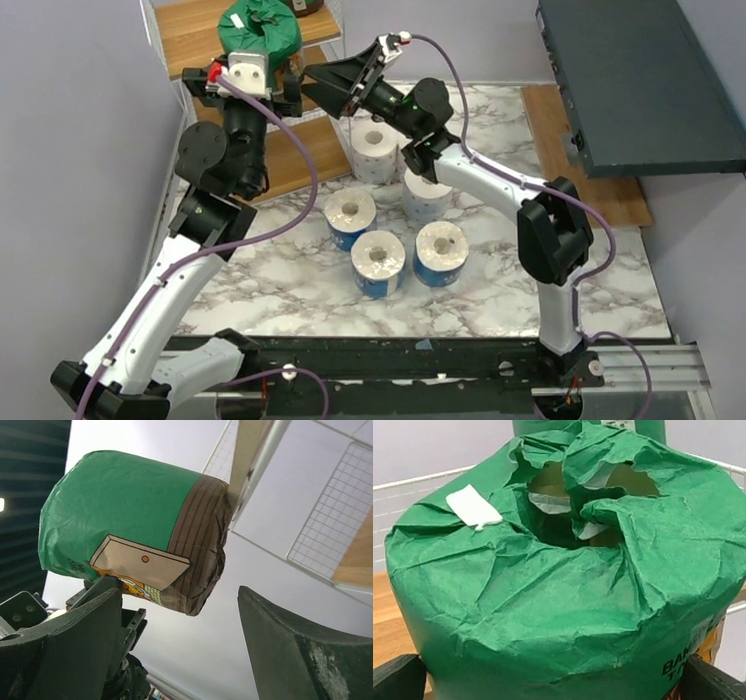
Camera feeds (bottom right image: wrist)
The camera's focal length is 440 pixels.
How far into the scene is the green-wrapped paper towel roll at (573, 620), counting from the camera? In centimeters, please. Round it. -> 10 centimeters
